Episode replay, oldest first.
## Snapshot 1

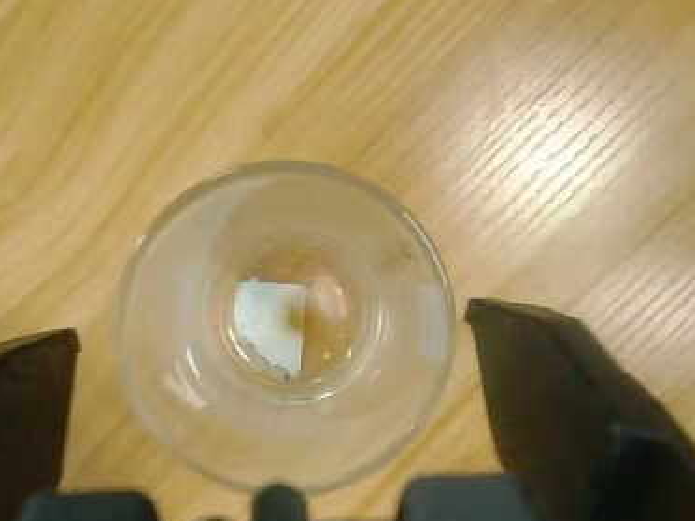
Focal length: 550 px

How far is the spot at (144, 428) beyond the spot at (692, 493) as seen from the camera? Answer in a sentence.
The depth gap between the spot at (692, 493) and the farther spot at (144, 428) is 0.118 m.
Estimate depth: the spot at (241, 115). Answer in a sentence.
The z-distance from the camera to the spot at (241, 115) is 0.196 m.
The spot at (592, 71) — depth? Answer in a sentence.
Along the camera's viewing axis, the spot at (592, 71) is 0.203 m out.
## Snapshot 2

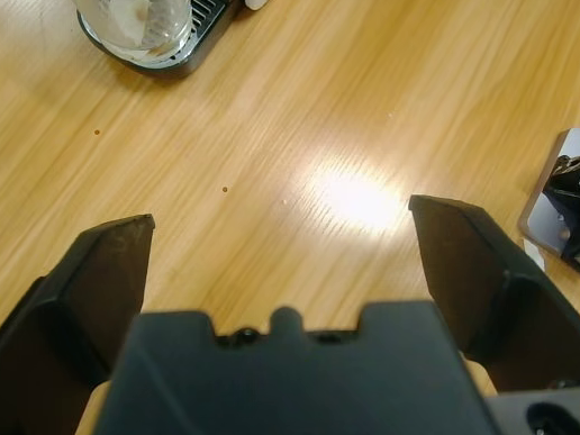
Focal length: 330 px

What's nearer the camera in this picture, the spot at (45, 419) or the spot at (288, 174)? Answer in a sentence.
Between the spot at (288, 174) and the spot at (45, 419), the nearer to the camera turns out to be the spot at (45, 419).
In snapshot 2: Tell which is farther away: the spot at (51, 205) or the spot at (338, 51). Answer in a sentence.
Looking at the spot at (51, 205) and the spot at (338, 51), the one further back is the spot at (338, 51).
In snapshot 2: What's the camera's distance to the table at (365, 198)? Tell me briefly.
The camera depth at the table at (365, 198) is 0.265 m.
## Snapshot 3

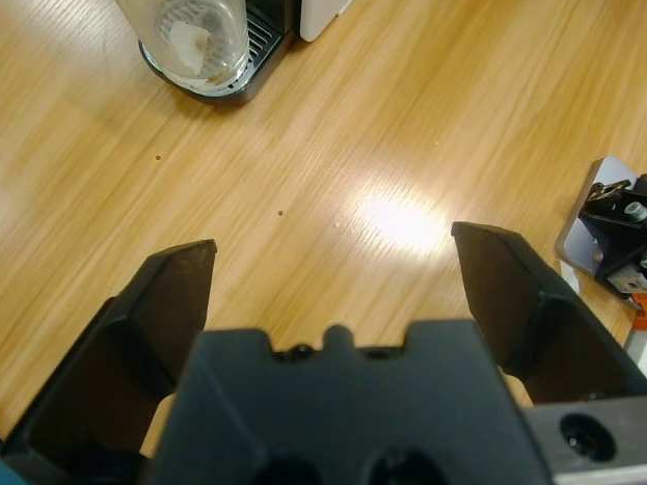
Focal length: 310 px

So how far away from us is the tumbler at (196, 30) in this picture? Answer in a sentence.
From where the picture was taken, the tumbler at (196, 30) is about 0.172 m away.
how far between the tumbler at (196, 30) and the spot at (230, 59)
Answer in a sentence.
The actual distance between the tumbler at (196, 30) and the spot at (230, 59) is close to 0.034 m.
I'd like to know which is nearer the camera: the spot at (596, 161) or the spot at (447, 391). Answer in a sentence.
Out of the spot at (596, 161) and the spot at (447, 391), closest to the camera is the spot at (447, 391).
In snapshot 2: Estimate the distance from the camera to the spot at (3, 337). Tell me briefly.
The spot at (3, 337) sits 0.060 m from the camera.
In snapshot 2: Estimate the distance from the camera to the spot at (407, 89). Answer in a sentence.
The distance between the lens and the spot at (407, 89) is 0.285 m.
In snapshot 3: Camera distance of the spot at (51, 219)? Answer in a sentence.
Relative to the camera, the spot at (51, 219) sits at a depth of 0.220 m.
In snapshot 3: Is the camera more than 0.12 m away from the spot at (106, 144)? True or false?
true
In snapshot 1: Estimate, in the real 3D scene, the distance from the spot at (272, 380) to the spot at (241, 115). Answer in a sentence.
A string stretched from the spot at (272, 380) to the spot at (241, 115) would measure 0.090 m.
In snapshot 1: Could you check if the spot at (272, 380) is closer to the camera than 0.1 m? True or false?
false
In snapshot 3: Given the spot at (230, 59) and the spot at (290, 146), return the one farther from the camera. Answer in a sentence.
Between the spot at (230, 59) and the spot at (290, 146), the one lying at greater depth is the spot at (290, 146).
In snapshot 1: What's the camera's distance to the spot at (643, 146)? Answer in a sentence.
The camera sees the spot at (643, 146) at a depth of 0.204 m.
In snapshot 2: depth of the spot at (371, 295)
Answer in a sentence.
The range from the camera to the spot at (371, 295) is 0.254 m.
